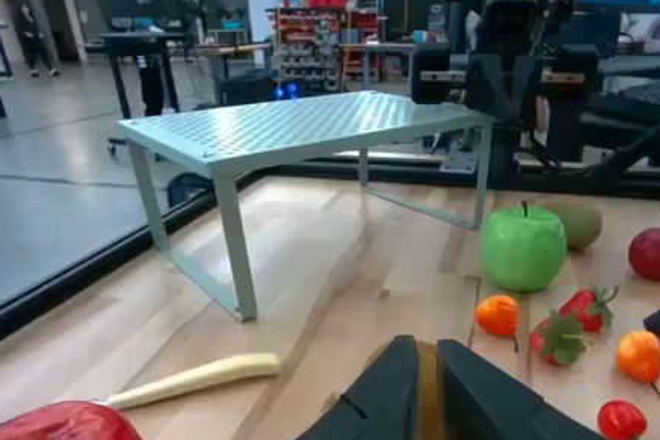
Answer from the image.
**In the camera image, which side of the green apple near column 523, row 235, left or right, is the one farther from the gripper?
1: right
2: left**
1

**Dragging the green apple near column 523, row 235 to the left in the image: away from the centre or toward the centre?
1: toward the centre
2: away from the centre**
1

